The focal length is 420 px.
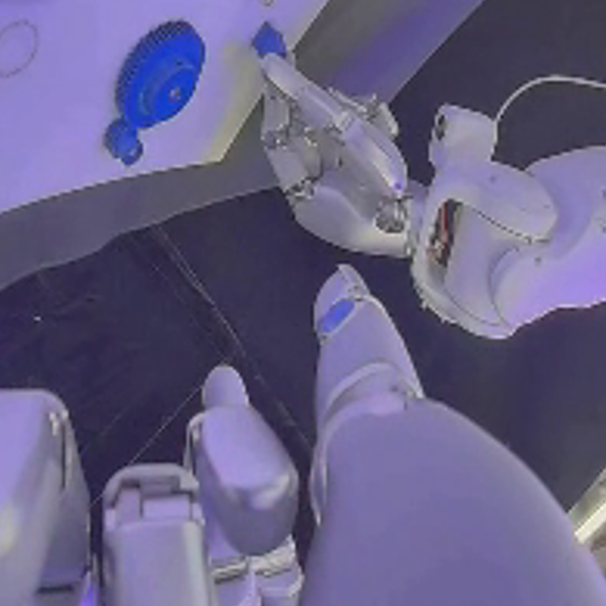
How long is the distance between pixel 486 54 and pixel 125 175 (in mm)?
662

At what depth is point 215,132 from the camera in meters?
0.39

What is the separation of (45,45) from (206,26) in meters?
0.12

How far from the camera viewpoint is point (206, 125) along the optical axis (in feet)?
1.21

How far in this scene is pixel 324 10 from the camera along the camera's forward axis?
362 millimetres

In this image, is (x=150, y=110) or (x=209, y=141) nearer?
(x=150, y=110)

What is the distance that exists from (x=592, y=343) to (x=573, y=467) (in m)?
0.32

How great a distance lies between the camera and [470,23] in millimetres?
690

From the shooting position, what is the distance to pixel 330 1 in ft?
1.17

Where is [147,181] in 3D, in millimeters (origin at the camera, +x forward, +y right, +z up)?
(360, -134, 89)

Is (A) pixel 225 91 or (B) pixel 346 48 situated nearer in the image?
(A) pixel 225 91

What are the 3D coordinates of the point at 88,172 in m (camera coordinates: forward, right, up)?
(0.276, -0.147, 0.079)

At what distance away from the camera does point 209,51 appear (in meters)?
0.29

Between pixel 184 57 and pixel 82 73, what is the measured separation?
63mm

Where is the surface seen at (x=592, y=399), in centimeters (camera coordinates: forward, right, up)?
(106.4, 86.9, -18.8)

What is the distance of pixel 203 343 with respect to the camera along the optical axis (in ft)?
2.76

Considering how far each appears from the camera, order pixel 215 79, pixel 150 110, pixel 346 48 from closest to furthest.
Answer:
1. pixel 150 110
2. pixel 215 79
3. pixel 346 48

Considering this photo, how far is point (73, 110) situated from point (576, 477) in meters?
1.41

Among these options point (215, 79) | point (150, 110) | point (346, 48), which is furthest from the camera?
point (346, 48)

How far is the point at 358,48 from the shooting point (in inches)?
18.99

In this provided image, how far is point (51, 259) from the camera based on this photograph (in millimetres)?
309

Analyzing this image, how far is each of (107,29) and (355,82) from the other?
0.42m

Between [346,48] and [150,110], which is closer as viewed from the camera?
[150,110]
